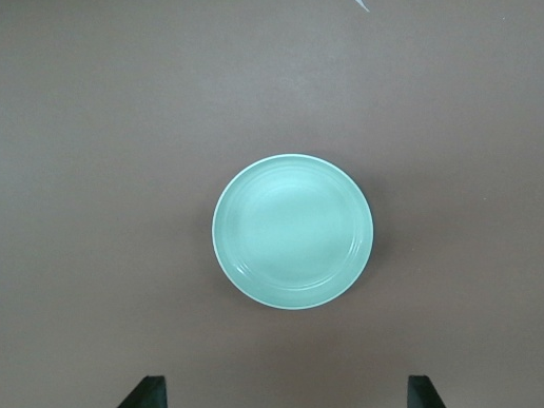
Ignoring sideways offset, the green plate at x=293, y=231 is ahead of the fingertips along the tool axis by 0.365 m.
